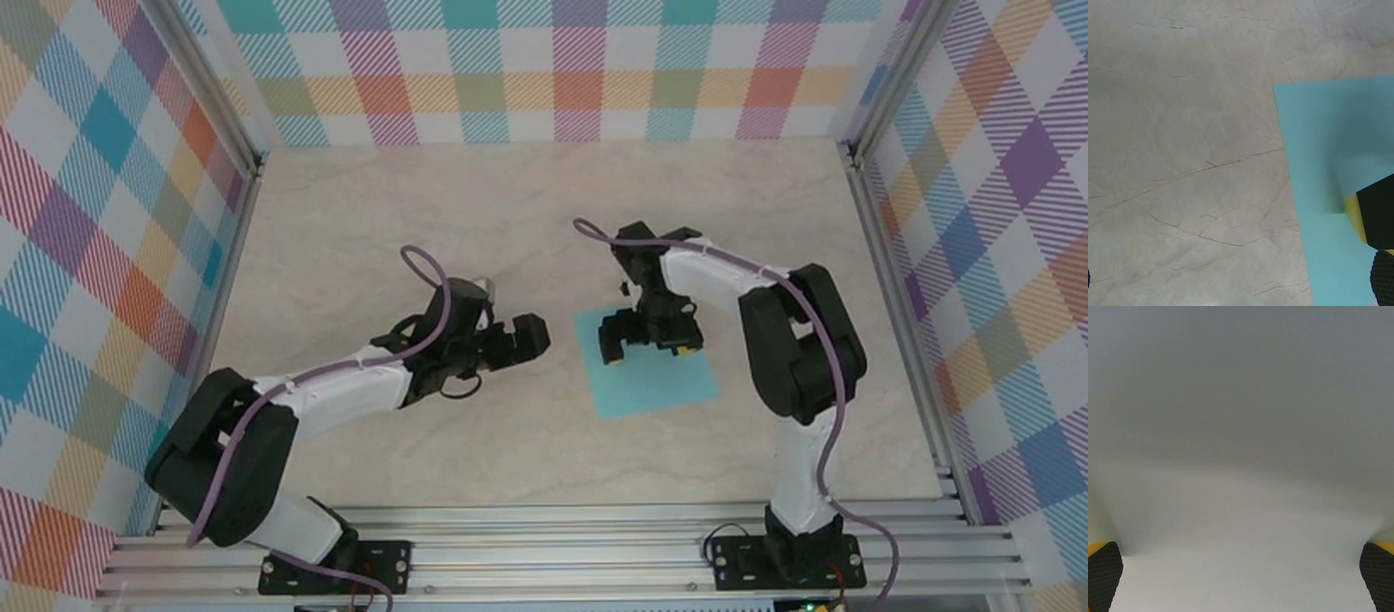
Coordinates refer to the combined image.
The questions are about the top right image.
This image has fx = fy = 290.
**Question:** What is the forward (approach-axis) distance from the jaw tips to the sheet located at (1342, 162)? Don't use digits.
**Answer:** Fourteen centimetres

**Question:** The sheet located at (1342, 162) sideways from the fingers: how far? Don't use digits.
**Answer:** Right by nine centimetres

